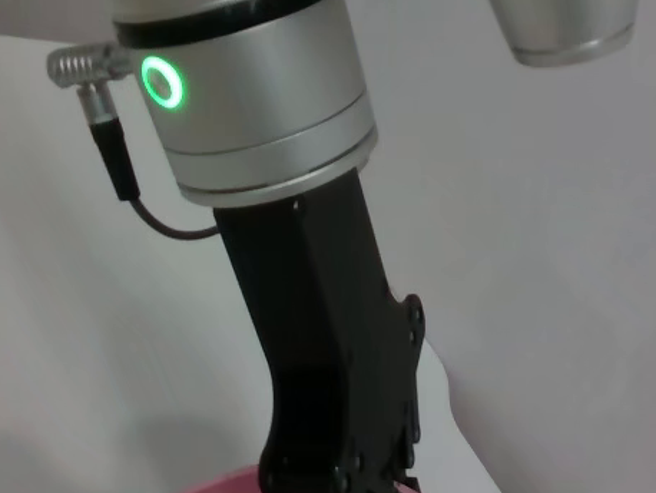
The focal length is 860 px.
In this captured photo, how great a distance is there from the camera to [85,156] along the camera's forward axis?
2.074ft

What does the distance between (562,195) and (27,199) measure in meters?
0.34

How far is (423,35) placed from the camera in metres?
0.61

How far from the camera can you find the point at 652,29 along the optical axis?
1.550 feet

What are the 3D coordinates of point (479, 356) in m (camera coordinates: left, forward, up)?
(-0.104, 0.594, -0.076)

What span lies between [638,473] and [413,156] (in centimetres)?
26.6

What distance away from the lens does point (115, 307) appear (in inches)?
21.00

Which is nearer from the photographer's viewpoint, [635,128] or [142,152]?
[635,128]

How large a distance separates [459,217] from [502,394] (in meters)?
0.12

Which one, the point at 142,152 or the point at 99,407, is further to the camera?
the point at 142,152

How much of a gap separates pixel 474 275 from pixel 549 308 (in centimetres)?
6.6

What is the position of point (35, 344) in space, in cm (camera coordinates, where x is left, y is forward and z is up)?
(15.9, 48.9, -5.3)

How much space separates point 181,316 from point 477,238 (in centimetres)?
20.3

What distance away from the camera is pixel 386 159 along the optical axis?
658mm

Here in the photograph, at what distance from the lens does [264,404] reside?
1.704 ft

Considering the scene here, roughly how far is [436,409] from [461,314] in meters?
0.07

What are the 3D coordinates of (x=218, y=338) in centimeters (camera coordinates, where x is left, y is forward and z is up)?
(6.8, 54.7, -5.7)

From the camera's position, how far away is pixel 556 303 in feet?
1.77

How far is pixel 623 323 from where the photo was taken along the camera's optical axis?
502 mm

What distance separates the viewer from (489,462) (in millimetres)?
587
